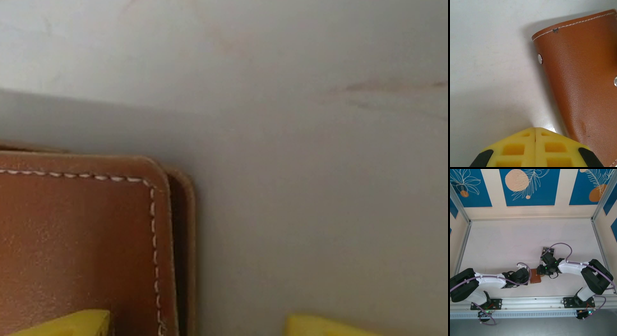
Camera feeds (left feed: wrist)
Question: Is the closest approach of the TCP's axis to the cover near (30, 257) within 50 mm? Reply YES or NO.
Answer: YES.

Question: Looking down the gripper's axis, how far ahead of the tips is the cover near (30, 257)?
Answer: 7 mm.

